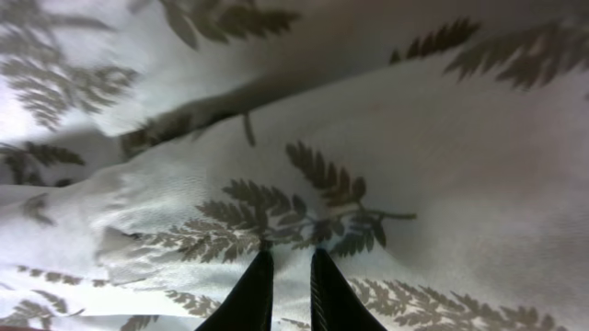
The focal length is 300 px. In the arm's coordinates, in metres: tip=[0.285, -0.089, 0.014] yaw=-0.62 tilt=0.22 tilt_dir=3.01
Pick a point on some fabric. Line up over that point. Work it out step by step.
Fabric: at (409, 168)
Spot straight below the gripper: (293, 264)
Gap right in the picture: about 0.030 m
Gap up in the picture: about 0.039 m
Picture right, in the arm's axes = (cos(yaw), sin(yaw)) = (cos(-0.62), sin(-0.62)) = (0.814, -0.581)
Picture up, in the arm's axes = (-sin(yaw), cos(yaw)) = (0.581, 0.814)
Move = gap right * picture right + gap up * picture up = 0.030 * (0.814, -0.581) + 0.039 * (0.581, 0.814) = (0.047, 0.014) m
Goal = tip + move = (0.285, -0.089) + (0.047, 0.014) = (0.332, -0.075) m
Length of the move = sqrt(0.047^2 + 0.014^2) = 0.049 m
Lined up to begin with (within 0.02 m)? 0.049 >= 0.02, so no
